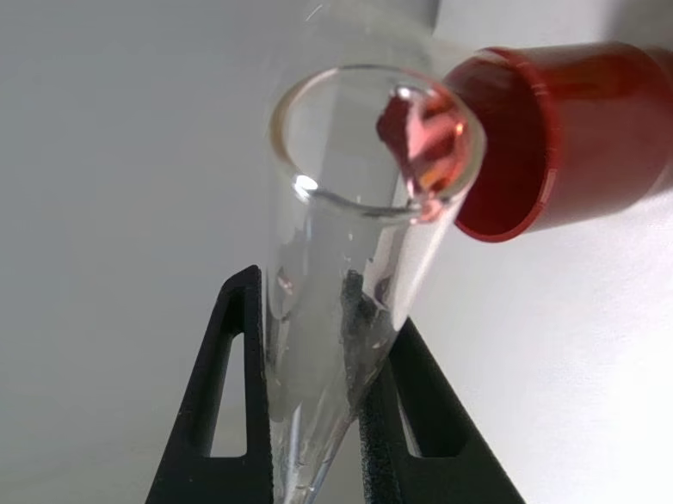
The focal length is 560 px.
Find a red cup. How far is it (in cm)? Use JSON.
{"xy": [579, 138], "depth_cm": 21.0}
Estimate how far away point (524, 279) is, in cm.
36.2
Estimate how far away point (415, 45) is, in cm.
40.4
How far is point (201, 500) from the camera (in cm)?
7.6
